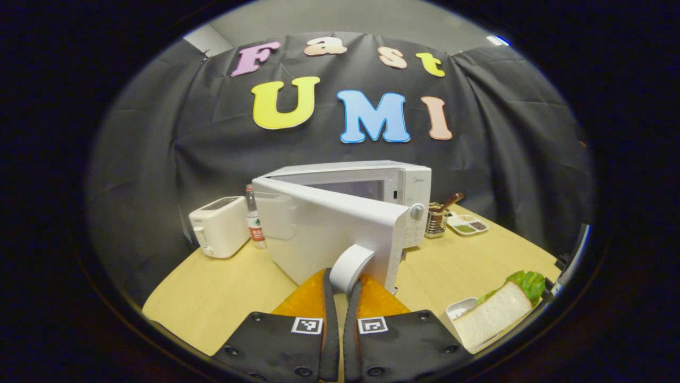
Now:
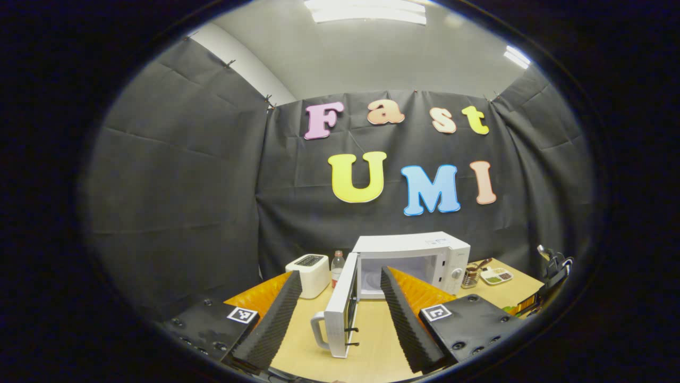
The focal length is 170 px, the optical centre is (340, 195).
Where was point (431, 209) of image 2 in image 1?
[374, 137]
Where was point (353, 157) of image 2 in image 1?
[280, 84]
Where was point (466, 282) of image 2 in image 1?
[430, 229]
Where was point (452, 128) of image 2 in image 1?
[403, 65]
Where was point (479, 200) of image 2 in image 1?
[432, 134]
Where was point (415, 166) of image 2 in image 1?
[355, 90]
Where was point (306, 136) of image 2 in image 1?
[233, 74]
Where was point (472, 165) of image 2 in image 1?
[423, 99]
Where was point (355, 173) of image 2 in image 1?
[281, 99]
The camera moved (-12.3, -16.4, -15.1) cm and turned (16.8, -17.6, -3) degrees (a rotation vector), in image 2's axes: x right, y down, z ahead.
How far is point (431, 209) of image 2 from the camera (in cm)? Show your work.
Same point in image 1: (374, 137)
Lens distortion: too large to triangulate
Estimated depth ~ 89.7 cm
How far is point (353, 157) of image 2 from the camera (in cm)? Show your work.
Same point in image 1: (280, 84)
Lens distortion: too large to triangulate
Estimated depth ~ 101.8 cm
